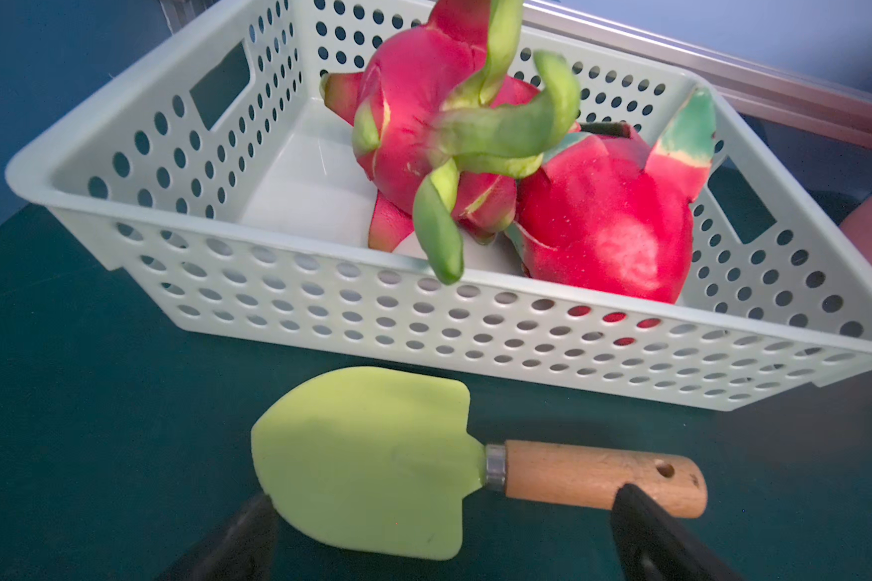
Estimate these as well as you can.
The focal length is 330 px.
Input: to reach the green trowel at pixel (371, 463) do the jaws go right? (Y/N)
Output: N.
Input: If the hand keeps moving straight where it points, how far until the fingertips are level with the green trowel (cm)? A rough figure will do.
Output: 4 centimeters.
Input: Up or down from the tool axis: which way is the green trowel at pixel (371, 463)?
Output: Down.
